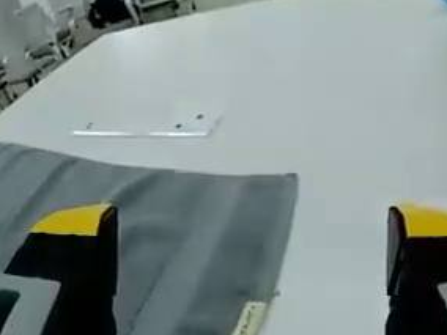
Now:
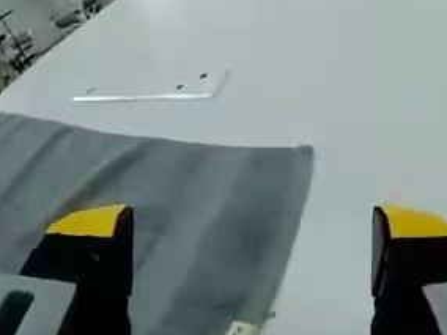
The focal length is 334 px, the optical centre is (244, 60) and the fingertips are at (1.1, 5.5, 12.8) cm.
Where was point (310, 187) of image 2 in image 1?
[295, 208]
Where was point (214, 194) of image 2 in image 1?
[218, 216]
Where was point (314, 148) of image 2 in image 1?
[298, 175]
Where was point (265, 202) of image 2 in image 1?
[261, 220]
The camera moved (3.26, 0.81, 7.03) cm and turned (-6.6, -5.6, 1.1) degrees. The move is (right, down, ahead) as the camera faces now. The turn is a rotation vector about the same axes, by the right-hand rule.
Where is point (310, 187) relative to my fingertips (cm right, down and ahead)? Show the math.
Match in image 1: (295, 208)
Lens distortion: too large to triangulate
Depth by eye: about 22.4 cm
Right of the camera: about 4.7 cm
Down from the camera: about 9.1 cm
From the fingertips = (right, down, depth) - fingertips = (4.7, 9.1, 22.4) - (1.1, 5.5, 12.8) = (3.6, 3.6, 9.6) cm
Would the fingertips close on that exact spot? no
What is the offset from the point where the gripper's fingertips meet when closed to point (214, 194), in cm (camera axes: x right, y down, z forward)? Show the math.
Match in image 1: (218, 216)
Lens distortion: large, but it has little effect on this depth
Corrected for the turn = (218, 216) rotated by (6.6, 5.6, -1.1) degrees = (254, 171)
Disparity in x = 254 - 214 = 40 px
Pixels from centre = 254 - 244 = 10 px
Depth = (focal length * move right - pixels from centre * move ahead) / disparity = (334 * 3.26 - 10 * 7.03) / 40 = (1088.84 - 70.3) / 40 = 1018.54 / 40 = 25.5 cm
Right of the camera: about -2.4 cm
Down from the camera: about 10.9 cm
From the fingertips = (right, down, depth) - fingertips = (-2.4, 10.9, 25.5) - (1.1, 5.5, 12.8) = (-3.5, 5.4, 12.7) cm
Would the fingertips close on that exact spot? no
